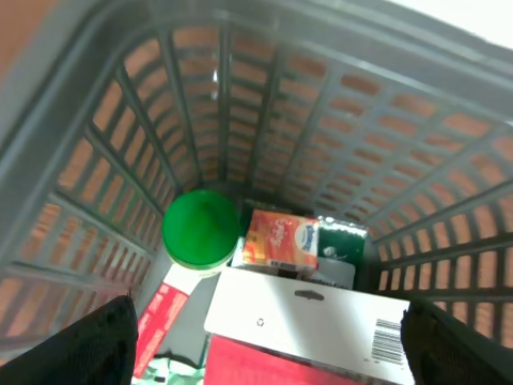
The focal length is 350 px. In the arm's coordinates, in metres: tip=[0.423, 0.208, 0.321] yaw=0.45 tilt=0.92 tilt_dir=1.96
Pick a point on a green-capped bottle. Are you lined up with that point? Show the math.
Green-capped bottle: at (201, 227)
Spot straight below the gripper: (245, 344)
Offset right in the image ≈ -0.041 m
Offset up in the image ≈ 0.087 m
Image right, in the arm's axes = (cos(yaw), sin(yaw)) = (cos(0.45), sin(0.45)) = (0.900, 0.435)
Image up, in the arm's axes = (-sin(yaw), cos(yaw)) = (-0.435, 0.900)
Move = offset right · image right + offset up · image up = -0.041 · (0.900, 0.435) + 0.087 · (-0.435, 0.900) = (-0.075, 0.060) m
New position = tip + move = (0.423, 0.208) + (-0.075, 0.060) = (0.348, 0.268) m
Distance to move = √((-0.075)² + 0.060²) = 0.096 m
Lined up (within 0.02 m)? 0.096 ≥ 0.02, so no
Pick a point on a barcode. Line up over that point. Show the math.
Barcode: at (388, 341)
Spot straight below the gripper: (245, 344)
Offset right in the image ≈ 0.112 m
Offset up in the image ≈ 0.002 m
Image right, in the arm's axes = (cos(yaw), sin(yaw)) = (cos(0.45), sin(0.45)) = (0.900, 0.435)
Image up, in the arm's axes = (-sin(yaw), cos(yaw)) = (-0.435, 0.900)
Move = offset right · image right + offset up · image up = 0.112 · (0.900, 0.435) + 0.002 · (-0.435, 0.900) = (0.100, 0.051) m
New position = tip + move = (0.423, 0.208) + (0.100, 0.051) = (0.523, 0.259) m
Distance to move = √(0.100² + 0.051²) = 0.112 m
Lined up before moving (within 0.02 m)? 0.112 ≥ 0.02, so no
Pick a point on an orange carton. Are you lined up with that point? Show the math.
Orange carton: at (279, 237)
Spot straight below the gripper: (245, 344)
Offset right in the image ≈ 0.029 m
Offset up in the image ≈ 0.096 m
Image right, in the arm's axes = (cos(yaw), sin(yaw)) = (cos(0.45), sin(0.45)) = (0.900, 0.435)
Image up, in the arm's axes = (-sin(yaw), cos(yaw)) = (-0.435, 0.900)
Move = offset right · image right + offset up · image up = 0.029 · (0.900, 0.435) + 0.096 · (-0.435, 0.900) = (-0.016, 0.099) m
New position = tip + move = (0.423, 0.208) + (-0.016, 0.099) = (0.407, 0.307) m
Distance to move = √((-0.016)² + 0.099²) = 0.100 m
Lined up (within 0.02 m)? 0.100 ≥ 0.02, so no
